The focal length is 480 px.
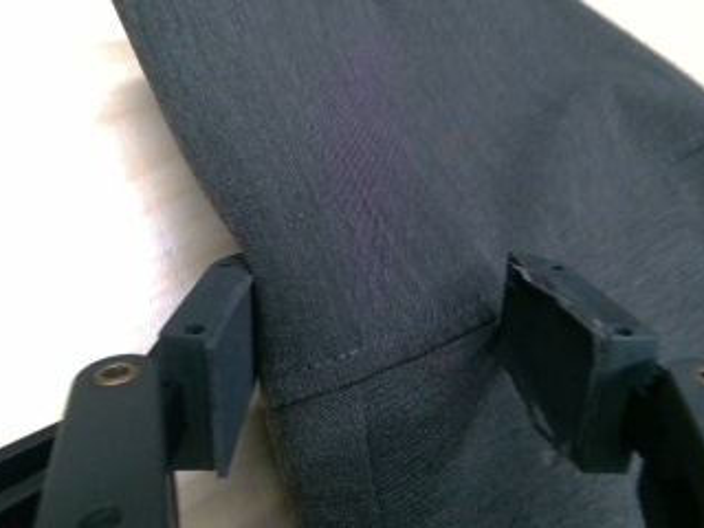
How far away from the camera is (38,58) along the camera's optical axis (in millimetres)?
145

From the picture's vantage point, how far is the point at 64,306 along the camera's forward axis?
4.52 inches

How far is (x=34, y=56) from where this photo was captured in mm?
145

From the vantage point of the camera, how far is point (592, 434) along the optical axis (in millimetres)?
73

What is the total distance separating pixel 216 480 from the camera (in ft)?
0.358

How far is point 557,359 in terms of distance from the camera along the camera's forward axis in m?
0.082

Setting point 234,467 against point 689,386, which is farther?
point 234,467

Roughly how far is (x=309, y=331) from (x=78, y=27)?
0.447 feet

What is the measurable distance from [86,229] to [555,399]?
4.66 inches

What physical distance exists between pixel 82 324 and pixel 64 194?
0.125ft

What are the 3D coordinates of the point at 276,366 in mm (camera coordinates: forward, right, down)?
(93, -15, 20)

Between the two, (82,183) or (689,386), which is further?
(82,183)

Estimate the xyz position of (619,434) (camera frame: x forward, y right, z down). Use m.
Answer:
(0.073, 0.041, 0.026)

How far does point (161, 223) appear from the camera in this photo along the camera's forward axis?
0.436ft

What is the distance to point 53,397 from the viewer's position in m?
0.106

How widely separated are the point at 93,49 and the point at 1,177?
0.056m

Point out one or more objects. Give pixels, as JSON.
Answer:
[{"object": "skirt", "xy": [375, 199]}]

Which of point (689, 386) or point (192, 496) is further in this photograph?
point (192, 496)
